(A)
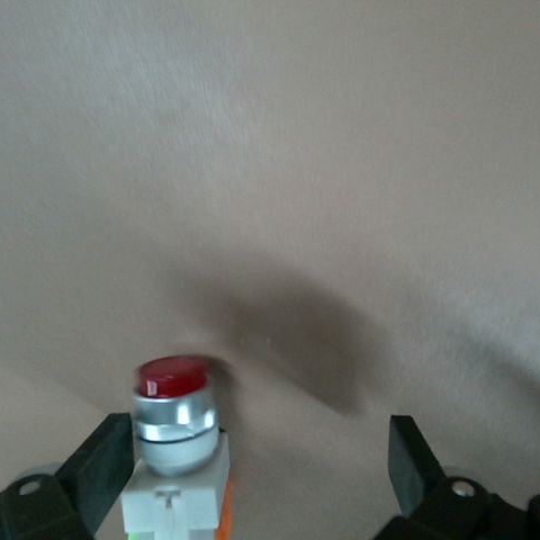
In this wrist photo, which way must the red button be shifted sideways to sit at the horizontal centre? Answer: right
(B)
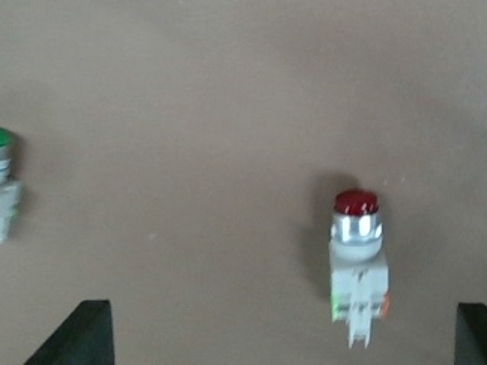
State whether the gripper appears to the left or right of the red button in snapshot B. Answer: left
